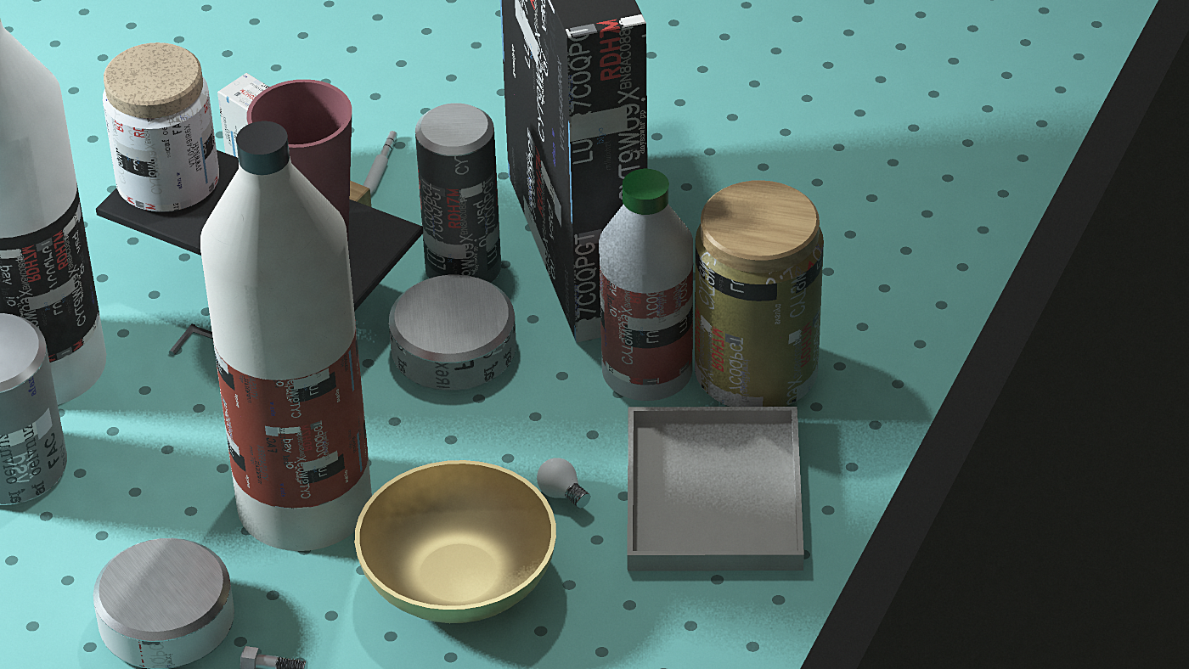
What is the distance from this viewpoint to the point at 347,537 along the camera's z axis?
6.795 feet

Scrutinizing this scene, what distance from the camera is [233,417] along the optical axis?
2.00 meters

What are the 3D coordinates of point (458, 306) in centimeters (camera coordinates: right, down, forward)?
(-9.2, -1.9, 217.3)

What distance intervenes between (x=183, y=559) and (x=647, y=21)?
646 millimetres

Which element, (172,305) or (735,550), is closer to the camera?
(735,550)

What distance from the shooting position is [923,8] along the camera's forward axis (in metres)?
2.45

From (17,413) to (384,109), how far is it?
45.1 cm

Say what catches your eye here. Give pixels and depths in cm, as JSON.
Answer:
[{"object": "can", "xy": [453, 332], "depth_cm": 215.5}, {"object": "bowl", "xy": [455, 540], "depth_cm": 206.2}]

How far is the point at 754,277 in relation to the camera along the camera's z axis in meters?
2.06

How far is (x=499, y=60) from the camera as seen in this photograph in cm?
241.5

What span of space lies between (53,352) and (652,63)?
0.54 meters

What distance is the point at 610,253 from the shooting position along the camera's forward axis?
208.2cm

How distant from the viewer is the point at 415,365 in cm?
215.2

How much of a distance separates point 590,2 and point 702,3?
0.44 m

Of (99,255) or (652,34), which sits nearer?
(99,255)

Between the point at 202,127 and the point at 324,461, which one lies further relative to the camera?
the point at 202,127

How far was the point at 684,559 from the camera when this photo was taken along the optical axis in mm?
2038

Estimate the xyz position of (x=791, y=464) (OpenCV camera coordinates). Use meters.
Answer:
(0.129, 0.085, 2.106)
